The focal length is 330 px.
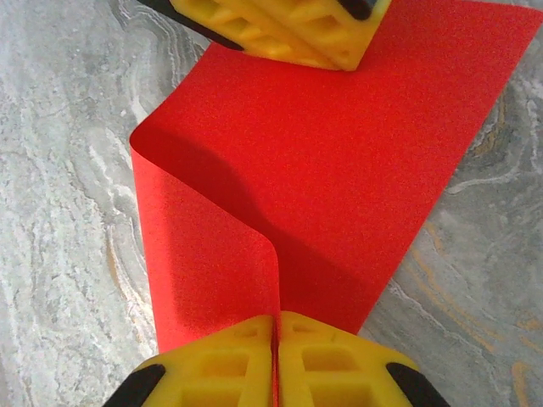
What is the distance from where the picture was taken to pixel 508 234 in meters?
0.094

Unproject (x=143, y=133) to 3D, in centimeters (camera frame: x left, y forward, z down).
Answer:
(4.9, 12.5, -2.7)

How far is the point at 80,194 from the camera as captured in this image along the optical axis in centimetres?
12.8

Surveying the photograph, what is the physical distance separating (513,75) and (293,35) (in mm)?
70

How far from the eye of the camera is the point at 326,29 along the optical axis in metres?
0.090

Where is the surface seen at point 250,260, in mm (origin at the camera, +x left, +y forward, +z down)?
(7, 106, 18)

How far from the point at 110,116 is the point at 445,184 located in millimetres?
125

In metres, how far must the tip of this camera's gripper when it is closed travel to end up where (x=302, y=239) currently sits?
0.027

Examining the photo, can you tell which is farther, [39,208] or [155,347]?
[39,208]

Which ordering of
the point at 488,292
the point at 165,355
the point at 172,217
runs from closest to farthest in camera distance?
the point at 165,355 < the point at 488,292 < the point at 172,217

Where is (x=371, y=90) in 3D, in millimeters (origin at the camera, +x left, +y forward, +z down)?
(-31, 105, -36)

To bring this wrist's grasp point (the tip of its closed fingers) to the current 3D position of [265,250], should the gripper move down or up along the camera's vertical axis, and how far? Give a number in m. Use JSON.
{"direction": "up", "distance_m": 0.021}

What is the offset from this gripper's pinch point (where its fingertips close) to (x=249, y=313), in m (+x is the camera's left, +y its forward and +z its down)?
(0.008, 0.009, -0.001)

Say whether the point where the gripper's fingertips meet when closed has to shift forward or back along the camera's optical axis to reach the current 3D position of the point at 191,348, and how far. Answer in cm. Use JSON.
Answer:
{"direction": "back", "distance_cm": 2.2}

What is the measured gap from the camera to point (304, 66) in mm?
113

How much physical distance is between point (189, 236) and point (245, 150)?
0.035 metres

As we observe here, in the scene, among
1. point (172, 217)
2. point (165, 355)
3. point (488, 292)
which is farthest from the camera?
point (172, 217)

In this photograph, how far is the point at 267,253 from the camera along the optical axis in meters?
0.104

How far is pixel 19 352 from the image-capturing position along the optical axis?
12.1cm

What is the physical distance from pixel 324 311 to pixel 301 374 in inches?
1.51

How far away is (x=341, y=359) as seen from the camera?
7.1cm

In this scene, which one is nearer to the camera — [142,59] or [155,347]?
[155,347]

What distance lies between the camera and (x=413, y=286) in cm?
9.7

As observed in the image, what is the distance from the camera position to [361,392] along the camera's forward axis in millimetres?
59

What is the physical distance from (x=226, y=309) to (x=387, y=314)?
49 mm

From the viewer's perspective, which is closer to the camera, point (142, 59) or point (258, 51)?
point (258, 51)

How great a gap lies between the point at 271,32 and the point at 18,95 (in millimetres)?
123
